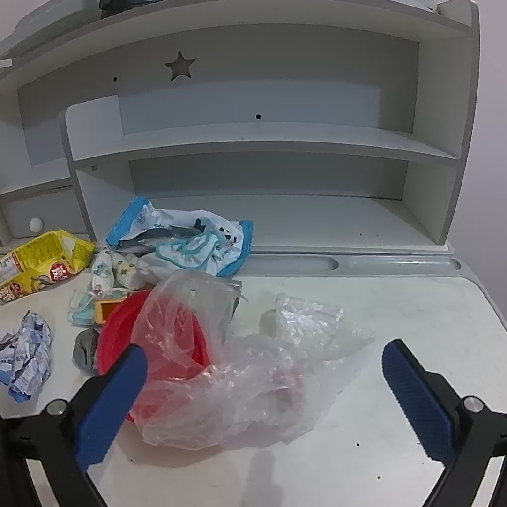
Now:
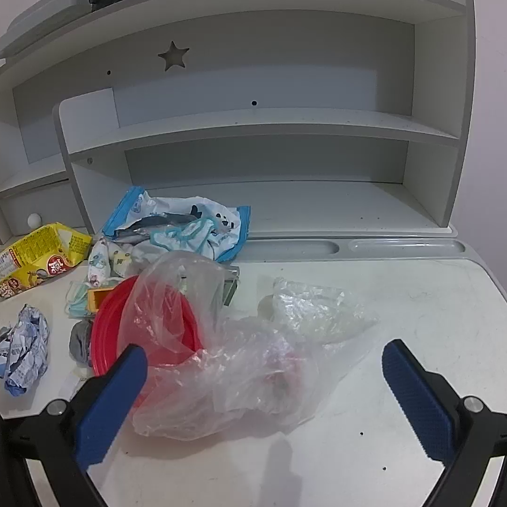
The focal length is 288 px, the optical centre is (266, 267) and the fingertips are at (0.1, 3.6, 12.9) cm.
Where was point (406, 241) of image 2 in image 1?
[403, 258]
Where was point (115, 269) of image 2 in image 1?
[118, 279]
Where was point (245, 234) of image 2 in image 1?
[247, 249]
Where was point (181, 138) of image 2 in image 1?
[185, 151]
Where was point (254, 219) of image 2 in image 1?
[256, 233]
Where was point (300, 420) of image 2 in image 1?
[299, 431]
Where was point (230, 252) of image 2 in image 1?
[232, 266]
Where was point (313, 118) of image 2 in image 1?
[316, 137]
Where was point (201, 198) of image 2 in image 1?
[205, 212]
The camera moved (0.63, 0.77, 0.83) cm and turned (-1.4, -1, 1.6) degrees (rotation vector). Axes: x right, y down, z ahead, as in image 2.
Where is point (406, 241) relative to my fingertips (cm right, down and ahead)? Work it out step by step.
In image 1: (403, 258)
Lens distortion: too large to triangulate
Depth by eye ≈ 31.0 cm
Right of the camera ≈ 16.4 cm
Down from the camera ≈ -3.1 cm
Offset = (right, down, depth) − fingertips = (16.4, -3.1, 31.0) − (0.1, 3.6, 12.9) = (16.3, -6.7, 18.1) cm
Between the fingers? no
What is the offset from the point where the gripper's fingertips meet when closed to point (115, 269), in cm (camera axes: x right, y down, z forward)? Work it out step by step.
In image 1: (118, 279)
Lens distortion: too large to triangulate
Depth by eye ≈ 24.8 cm
Right of the camera ≈ -14.5 cm
Down from the camera ≈ 0.2 cm
Offset = (right, down, depth) − fingertips = (-14.5, 0.2, 24.8) − (0.1, 3.6, 12.9) = (-14.6, -3.4, 11.9) cm
Between the fingers? no
